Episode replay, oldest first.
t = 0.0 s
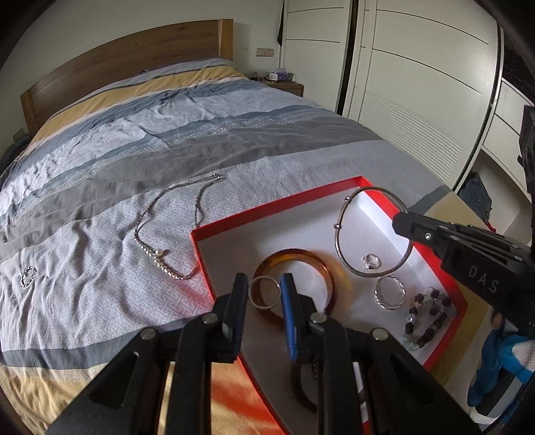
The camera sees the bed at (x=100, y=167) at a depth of 30.6 cm.
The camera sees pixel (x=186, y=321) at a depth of 14.6 cm.
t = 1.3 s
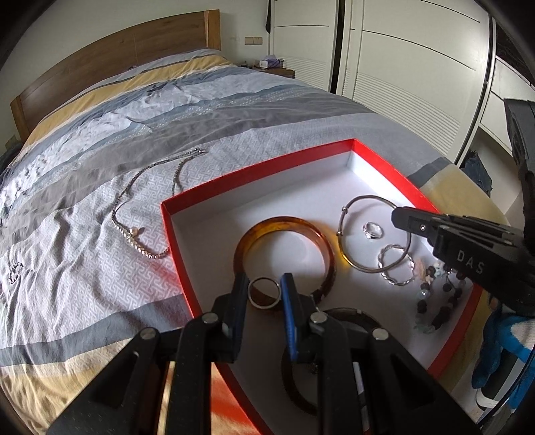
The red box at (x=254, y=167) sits 16.4 cm from the camera.
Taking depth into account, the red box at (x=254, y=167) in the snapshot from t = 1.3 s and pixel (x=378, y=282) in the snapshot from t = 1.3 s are 13.6 cm apart.
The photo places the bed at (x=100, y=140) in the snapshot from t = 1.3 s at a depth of 32.3 cm.
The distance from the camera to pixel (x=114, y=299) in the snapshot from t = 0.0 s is 14.9 cm.
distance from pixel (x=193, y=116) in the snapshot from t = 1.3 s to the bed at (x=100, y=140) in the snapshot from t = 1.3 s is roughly 23.5 cm
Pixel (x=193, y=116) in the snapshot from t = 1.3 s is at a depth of 33.7 cm.
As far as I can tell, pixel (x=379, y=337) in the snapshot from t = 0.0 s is 6.1 cm from the camera.
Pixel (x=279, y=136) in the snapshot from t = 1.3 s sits 25.8 cm from the camera.
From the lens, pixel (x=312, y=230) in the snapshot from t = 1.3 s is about 15.8 cm away.
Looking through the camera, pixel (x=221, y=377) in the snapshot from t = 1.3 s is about 9.7 cm away.
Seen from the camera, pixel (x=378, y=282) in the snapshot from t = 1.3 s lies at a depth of 14.0 cm.
